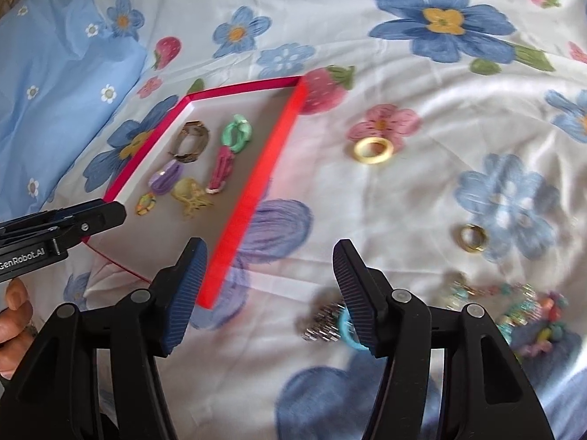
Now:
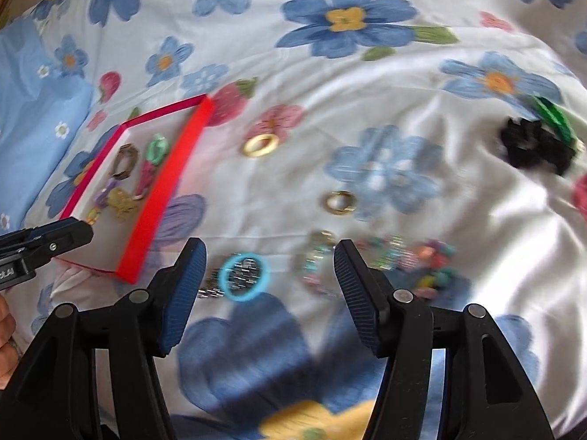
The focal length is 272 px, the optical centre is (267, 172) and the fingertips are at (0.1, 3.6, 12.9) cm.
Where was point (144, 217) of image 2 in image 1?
[232, 224]
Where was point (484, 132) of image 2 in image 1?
out of view
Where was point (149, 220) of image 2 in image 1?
[235, 227]
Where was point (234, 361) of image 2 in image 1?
[355, 421]
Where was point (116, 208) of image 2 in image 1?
[185, 204]
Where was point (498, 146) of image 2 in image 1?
out of view
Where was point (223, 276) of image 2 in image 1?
[344, 317]
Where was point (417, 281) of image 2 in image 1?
[538, 333]
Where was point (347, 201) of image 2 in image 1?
[478, 237]
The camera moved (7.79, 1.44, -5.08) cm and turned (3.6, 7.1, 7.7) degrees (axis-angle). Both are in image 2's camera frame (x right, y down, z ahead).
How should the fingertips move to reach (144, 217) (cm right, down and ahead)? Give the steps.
Same point in image 1: (232, 224)
Lens distortion: too large to triangulate
Depth by eye ≈ 25.4 cm
Right of the camera ≈ -12.5 cm
Down from the camera ≈ 4.5 cm
Offset = (right, down, depth) − fingertips = (-12.5, 4.5, 25.4) − (0.1, 3.6, 12.9) = (-12.6, 0.9, 12.5) cm
Between the fingers? no
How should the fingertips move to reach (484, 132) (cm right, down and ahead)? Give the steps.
Same point in image 1: out of view, so can't triangulate
Depth by eye ≈ 19.8 cm
Right of the camera ≈ 20.9 cm
Down from the camera ≈ -3.9 cm
Offset = (right, down, depth) − fingertips = (20.9, -3.9, 19.8) − (0.1, 3.6, 12.9) = (20.8, -7.5, 6.9) cm
Between the fingers? no
